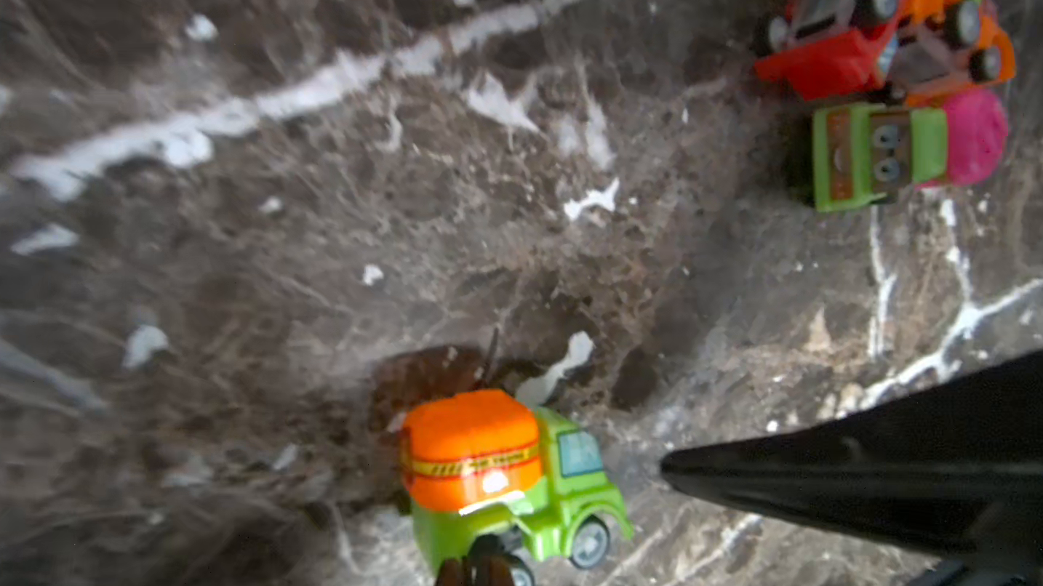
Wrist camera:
the orange tank seen at 473,459 z-depth	9.9 centimetres.
the orange tank seen at 473,459 actual length	3.0 centimetres.
depth reading for the truck seen at 507,484	10.1 centimetres.
